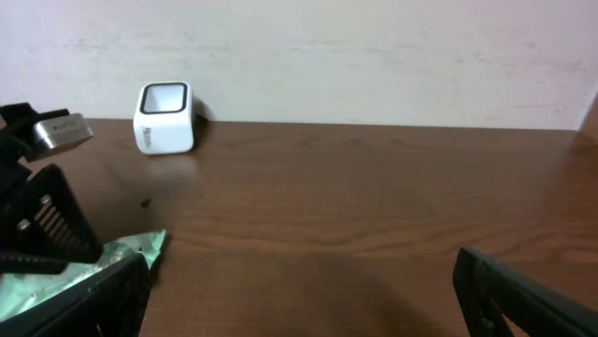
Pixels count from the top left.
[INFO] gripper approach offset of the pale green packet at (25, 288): 11.7 centimetres
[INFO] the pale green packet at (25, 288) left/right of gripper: left
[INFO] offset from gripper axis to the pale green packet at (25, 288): left: 23.2 centimetres, down: 13.0 centimetres
